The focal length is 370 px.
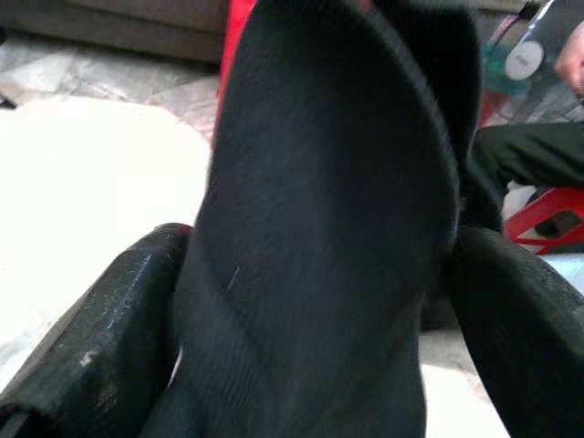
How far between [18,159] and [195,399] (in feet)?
3.696

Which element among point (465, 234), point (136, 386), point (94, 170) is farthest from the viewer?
point (94, 170)

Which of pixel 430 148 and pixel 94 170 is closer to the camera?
pixel 430 148

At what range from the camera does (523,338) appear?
66 mm

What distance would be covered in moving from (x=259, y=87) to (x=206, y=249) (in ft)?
0.110

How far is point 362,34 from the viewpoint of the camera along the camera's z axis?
0.065 meters

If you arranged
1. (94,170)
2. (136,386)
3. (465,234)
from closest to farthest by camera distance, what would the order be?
(136,386), (465,234), (94,170)

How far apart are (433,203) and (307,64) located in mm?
39

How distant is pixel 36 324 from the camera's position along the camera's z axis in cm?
73.3

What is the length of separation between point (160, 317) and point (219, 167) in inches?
1.22

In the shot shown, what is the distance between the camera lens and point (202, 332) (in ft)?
0.211

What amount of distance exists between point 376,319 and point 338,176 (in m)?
0.031

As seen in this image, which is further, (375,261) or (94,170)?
(94,170)

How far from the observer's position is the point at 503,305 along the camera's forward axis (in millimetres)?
73

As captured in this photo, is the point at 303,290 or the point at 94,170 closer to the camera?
the point at 303,290

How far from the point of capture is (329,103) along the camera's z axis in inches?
2.83

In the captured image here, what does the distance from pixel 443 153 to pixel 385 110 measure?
0.048 ft

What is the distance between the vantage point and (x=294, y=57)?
2.72 inches

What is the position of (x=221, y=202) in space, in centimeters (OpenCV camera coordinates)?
(-1.4, -0.3, 7.1)

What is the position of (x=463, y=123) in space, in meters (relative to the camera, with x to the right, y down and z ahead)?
(0.037, -0.021, 0.080)

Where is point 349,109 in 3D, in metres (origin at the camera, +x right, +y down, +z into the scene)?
(0.011, -0.021, 0.072)

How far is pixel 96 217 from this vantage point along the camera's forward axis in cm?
89.2

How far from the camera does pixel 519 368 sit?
0.066 m
